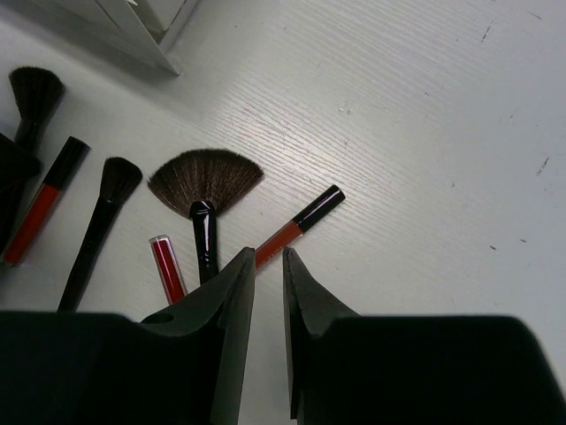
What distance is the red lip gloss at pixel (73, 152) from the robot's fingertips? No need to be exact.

19cm

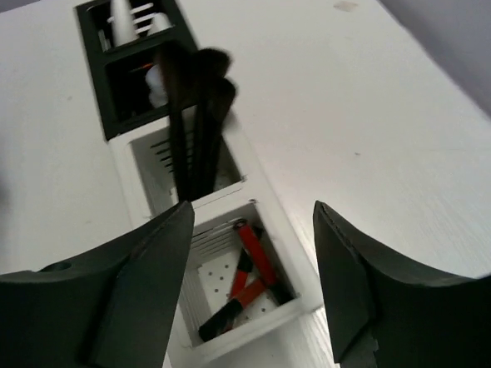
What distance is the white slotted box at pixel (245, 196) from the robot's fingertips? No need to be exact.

9cm

